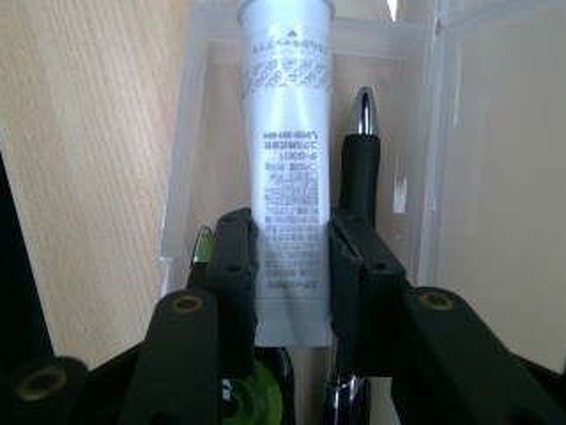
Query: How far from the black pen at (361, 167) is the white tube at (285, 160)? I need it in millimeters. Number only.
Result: 23
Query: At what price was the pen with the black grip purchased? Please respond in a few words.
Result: The photo cannot show that.
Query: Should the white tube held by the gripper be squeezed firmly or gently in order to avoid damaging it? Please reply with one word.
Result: Gently
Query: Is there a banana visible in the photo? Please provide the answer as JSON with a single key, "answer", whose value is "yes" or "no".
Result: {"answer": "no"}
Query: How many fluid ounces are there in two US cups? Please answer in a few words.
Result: Sixteen US fluid ounces.
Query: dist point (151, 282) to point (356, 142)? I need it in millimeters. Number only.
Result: 77
